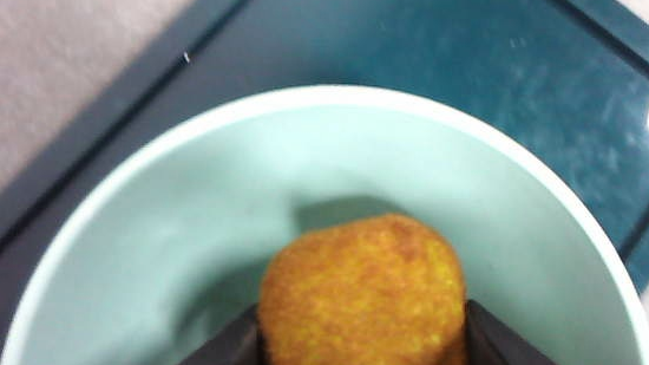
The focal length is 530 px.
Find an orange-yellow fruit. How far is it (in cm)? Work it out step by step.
Location: (364, 341)
Opposite edges: (260, 343), (465, 343)
Apparent size = 465 - 260 = 205 px
Physical size ≈ 4.1 cm
Distance from the camera = focal length × physical size / apparent size = 530 × 4.1 / 205 = 10.6 cm
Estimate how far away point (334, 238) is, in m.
0.115
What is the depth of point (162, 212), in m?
0.118
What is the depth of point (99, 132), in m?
0.159
